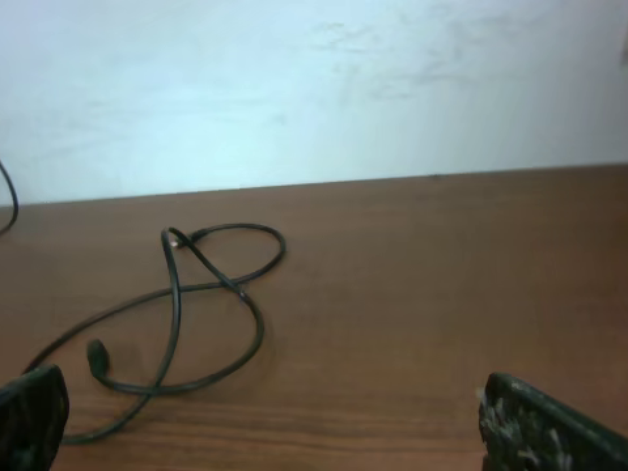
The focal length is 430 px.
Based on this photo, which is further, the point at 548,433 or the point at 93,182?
the point at 93,182

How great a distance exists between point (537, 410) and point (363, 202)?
487 mm

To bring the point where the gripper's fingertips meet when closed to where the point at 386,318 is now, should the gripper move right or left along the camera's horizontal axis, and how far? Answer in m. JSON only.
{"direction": "right", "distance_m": 0.069}

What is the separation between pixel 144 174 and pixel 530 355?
21.66 inches

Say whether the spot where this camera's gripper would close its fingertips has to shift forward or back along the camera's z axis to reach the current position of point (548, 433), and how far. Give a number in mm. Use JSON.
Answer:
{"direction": "back", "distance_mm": 19}

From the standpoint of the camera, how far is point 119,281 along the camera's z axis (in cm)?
44.2

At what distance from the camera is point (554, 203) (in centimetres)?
51.5

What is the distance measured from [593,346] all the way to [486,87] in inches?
13.92

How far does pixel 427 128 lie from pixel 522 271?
25.2 cm

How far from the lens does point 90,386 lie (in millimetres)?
319

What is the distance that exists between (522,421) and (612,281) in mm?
373

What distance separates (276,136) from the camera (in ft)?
1.951

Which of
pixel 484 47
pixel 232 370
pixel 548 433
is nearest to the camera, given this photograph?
pixel 548 433

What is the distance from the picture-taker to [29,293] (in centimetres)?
43.5

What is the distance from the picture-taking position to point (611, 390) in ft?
0.957

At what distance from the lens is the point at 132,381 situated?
0.322 meters

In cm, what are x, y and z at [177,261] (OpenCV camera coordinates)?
(-15.5, 2.9, 47.0)

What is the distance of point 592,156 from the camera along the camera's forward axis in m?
0.594

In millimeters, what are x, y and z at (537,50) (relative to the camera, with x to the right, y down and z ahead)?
(267, -223, 532)

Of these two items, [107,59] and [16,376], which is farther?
[107,59]

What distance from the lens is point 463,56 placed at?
1.764ft

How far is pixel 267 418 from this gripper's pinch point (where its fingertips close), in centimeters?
21.4

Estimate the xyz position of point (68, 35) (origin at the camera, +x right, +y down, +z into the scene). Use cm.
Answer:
(-32.9, -26.8, 53.9)

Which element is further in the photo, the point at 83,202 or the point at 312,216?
the point at 83,202

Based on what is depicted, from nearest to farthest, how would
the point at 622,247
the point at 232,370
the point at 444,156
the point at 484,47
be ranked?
the point at 232,370 < the point at 622,247 < the point at 484,47 < the point at 444,156

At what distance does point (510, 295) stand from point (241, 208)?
0.343 m

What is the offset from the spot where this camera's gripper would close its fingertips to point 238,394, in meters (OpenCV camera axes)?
(-0.047, 0.081, 0.211)
